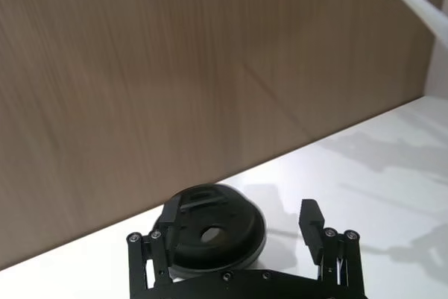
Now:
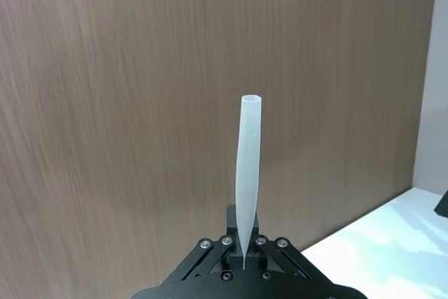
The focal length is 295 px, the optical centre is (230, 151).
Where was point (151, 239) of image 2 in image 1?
[133, 110]
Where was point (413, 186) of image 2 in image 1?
[425, 94]
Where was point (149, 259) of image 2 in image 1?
[133, 132]
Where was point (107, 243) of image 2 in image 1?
[85, 107]
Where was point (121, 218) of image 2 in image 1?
[97, 80]
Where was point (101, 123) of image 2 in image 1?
out of view
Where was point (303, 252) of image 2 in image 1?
[300, 148]
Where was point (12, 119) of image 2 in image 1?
out of view
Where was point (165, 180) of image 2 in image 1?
[142, 42]
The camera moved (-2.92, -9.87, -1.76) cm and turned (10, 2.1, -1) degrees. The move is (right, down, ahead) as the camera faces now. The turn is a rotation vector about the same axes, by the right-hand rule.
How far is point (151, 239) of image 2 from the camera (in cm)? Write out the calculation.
In image 1: (133, 110)
Lens distortion: small
Without the rotation = (133, 110) rotated by (-10, -2.1, 1) degrees = (122, 160)
Shift in y = 160 - 239 = -79 px
Pixels from centre = 160 - 151 = 9 px
Depth = (focal length × move down - pixels from centre × move ahead) / shift = (295 × (-9.87) - 9 × (-1.76)) / (-79) = (-2911.65 - (-15.84)) / (-79) = -2895.81 / (-79) = 36.7 cm
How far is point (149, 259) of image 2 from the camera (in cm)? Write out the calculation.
In image 1: (133, 132)
Lens distortion: small
Without the rotation = (133, 132) rotated by (-10, -2.1, 1) degrees = (120, 182)
Shift in y = 182 - 259 = -77 px
Pixels from centre = 182 - 151 = 31 px
Depth = (focal length × move down - pixels from centre × move ahead) / shift = (295 × (-9.87) - 31 × (-1.76)) / (-77) = (-2911.65 - (-54.56)) / (-77) = -2857.09 / (-77) = 37.1 cm
